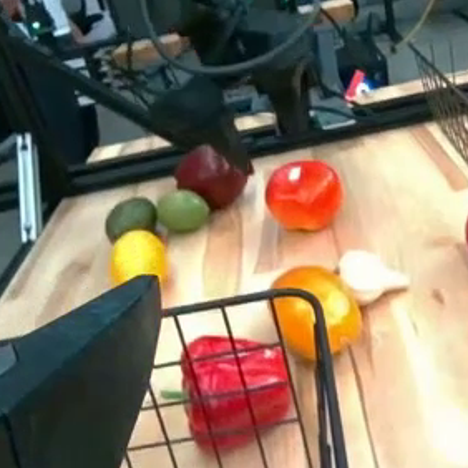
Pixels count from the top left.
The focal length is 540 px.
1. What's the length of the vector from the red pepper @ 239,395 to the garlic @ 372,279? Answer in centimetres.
Around 16 centimetres.
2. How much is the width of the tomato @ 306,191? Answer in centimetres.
Around 8 centimetres.
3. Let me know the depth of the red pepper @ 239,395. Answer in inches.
Around 13 inches.
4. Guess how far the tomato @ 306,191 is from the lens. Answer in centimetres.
Around 55 centimetres.
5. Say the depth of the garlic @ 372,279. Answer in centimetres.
Around 45 centimetres.
